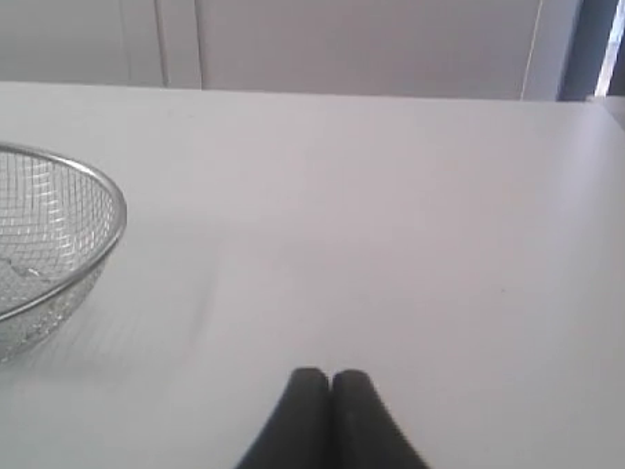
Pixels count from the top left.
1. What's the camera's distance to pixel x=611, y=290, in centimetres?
43.2 centimetres.
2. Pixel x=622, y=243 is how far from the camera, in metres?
0.479 metres.
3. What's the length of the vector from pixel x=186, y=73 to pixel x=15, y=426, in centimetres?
89.1 centimetres.
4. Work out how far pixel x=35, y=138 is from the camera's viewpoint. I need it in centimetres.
60.5 centimetres.
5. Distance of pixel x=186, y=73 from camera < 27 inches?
No.
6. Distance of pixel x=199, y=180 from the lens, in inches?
21.6 inches.
